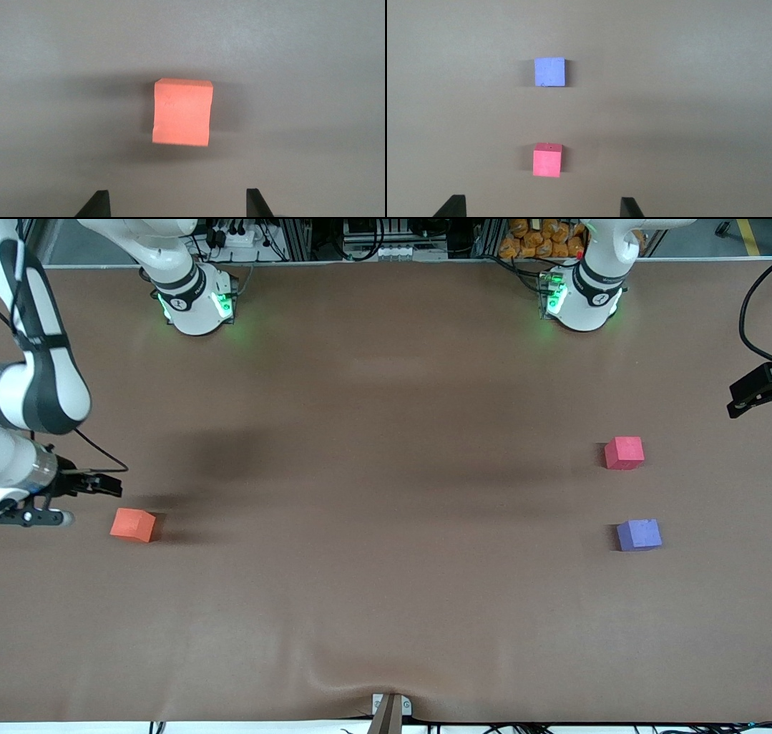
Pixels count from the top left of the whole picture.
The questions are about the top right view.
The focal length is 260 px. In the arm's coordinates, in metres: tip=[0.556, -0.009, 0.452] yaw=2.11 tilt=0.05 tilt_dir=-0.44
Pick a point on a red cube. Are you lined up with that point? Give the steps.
Red cube: at (546, 160)
Where the gripper would land: (564, 116)
Offset right in the image ≈ -0.040 m
Offset up in the image ≈ -0.089 m
Image right, in the arm's axes = (cos(yaw), sin(yaw)) = (cos(2.11), sin(2.11)) = (-0.513, 0.858)
Image up, in the arm's axes = (-sin(yaw), cos(yaw)) = (-0.858, -0.513)
Move = offset right × image right + offset up × image up = -0.040 × (-0.513, 0.858) + (-0.089) × (-0.858, -0.513) = (0.097, 0.011) m
Target = tip + move = (0.556, -0.009) + (0.097, 0.011) = (0.653, 0.002) m
Distance to move = √(0.097² + 0.011²) = 0.098 m
Lined up (within 0.02 m)? 0.098 ≥ 0.02, so no
